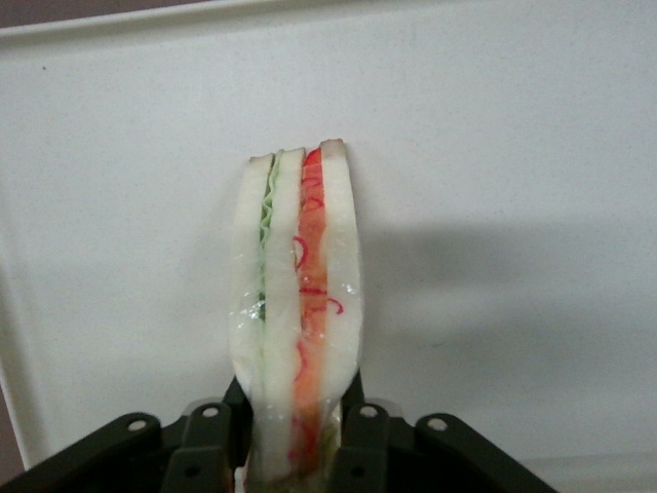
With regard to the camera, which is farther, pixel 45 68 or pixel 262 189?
pixel 45 68

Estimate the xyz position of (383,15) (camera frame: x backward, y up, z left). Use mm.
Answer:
(-182, 109, -24)

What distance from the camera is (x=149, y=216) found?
20.4 cm

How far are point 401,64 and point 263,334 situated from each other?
139 mm

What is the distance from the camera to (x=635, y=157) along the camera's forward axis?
0.623 ft

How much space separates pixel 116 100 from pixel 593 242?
24.7cm

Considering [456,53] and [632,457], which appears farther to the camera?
[632,457]

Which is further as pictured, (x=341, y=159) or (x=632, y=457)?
(x=632, y=457)

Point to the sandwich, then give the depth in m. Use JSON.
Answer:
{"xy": [298, 308], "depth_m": 0.134}

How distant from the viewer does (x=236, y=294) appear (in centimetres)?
13.9

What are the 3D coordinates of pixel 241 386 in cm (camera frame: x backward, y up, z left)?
(-13.1, -4.5, 3.0)

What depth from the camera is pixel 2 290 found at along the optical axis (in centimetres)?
21.4

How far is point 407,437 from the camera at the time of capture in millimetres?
112

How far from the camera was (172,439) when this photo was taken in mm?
111

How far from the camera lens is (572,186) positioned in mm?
194

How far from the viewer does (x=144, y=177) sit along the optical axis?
0.656 feet

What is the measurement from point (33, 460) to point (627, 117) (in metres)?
0.37

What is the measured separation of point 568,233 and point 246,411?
17.2cm
